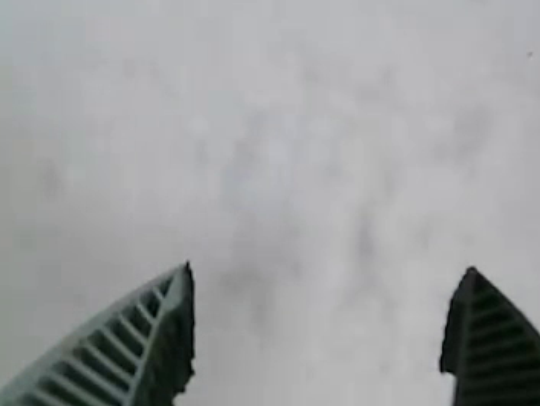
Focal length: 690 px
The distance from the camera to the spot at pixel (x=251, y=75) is 7 inches.
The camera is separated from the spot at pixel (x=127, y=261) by 7 inches.
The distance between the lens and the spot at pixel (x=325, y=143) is 7 inches.
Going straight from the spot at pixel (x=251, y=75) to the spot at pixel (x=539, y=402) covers 4 inches.
